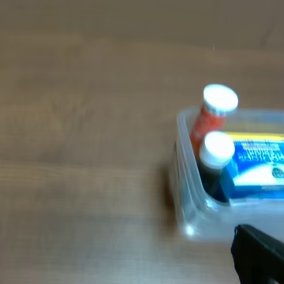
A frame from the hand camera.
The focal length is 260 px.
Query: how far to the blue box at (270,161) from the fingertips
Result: 269 mm
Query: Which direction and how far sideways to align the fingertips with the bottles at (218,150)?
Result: Right 104 mm
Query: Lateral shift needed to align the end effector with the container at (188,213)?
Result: Right 83 mm
